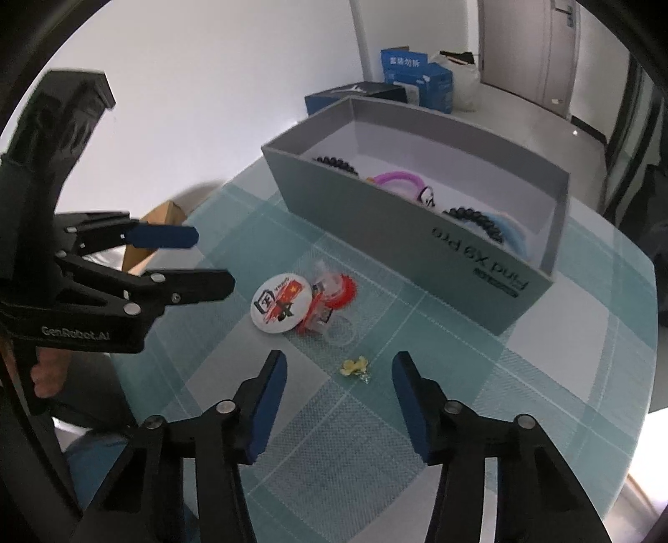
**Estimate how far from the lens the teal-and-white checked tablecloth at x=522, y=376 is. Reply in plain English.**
Close to 11.1 centimeters.

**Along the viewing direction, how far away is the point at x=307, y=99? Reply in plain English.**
Somewhere near 82.4 centimeters.

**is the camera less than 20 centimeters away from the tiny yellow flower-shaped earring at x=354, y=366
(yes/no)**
Yes.

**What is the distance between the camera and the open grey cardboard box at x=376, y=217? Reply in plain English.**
It's 12.7 centimeters away.

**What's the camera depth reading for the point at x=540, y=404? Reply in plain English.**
Looks like 10.0 centimeters.

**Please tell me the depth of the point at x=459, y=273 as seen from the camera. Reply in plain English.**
It's roughly 11.3 centimeters from the lens.

